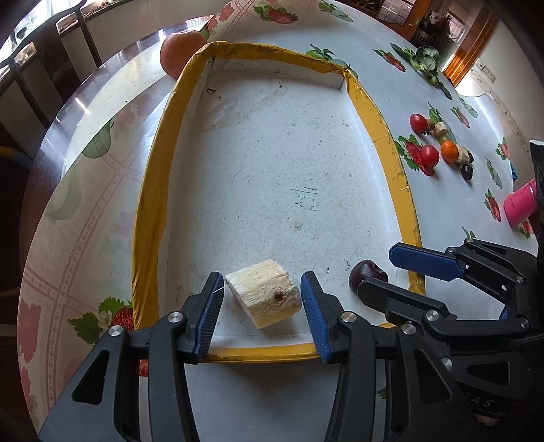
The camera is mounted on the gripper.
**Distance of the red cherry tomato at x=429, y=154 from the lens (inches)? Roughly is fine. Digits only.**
8

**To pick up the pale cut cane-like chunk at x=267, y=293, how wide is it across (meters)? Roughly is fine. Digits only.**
0.03

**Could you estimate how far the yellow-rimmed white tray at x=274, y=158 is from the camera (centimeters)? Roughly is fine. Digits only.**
18

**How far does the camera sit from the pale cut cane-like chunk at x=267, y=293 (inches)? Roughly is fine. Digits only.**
4

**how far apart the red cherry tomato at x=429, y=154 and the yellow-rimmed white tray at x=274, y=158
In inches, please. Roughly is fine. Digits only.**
8

